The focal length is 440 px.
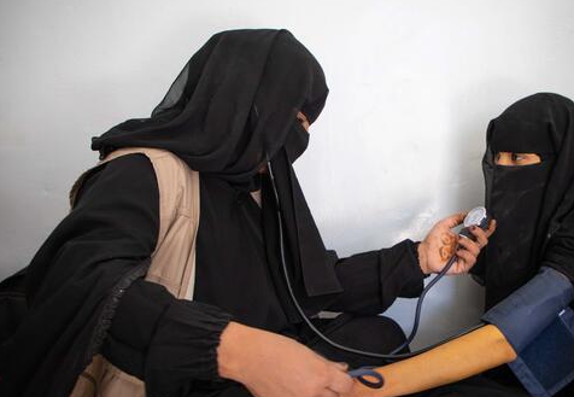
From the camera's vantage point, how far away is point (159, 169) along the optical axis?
866 mm

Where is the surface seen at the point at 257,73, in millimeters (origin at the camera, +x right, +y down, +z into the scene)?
(-62, -270, 958)

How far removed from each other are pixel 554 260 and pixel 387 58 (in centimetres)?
82

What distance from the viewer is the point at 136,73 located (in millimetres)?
1469

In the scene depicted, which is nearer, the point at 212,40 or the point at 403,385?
the point at 403,385

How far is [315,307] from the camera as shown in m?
1.16

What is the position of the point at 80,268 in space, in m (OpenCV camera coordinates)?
(-0.30, 0.10, 0.67)

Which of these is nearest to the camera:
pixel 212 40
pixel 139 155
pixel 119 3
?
pixel 139 155

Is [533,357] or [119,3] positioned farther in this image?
[119,3]

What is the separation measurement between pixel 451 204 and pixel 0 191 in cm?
151

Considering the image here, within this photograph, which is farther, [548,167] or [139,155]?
[548,167]

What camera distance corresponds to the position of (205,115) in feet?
3.05

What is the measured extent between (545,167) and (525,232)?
0.17 meters

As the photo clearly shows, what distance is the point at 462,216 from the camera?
125 centimetres

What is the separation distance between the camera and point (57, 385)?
656 mm

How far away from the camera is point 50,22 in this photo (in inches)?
57.3

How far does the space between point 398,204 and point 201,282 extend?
803 millimetres

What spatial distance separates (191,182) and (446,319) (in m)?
1.08

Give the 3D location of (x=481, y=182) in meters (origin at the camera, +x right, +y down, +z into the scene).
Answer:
(0.68, -0.05, 1.48)

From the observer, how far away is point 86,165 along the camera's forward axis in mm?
1510

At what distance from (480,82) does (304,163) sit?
0.65 meters

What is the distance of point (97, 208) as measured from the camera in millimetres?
755

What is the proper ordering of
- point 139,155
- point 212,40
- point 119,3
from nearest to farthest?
point 139,155 < point 212,40 < point 119,3
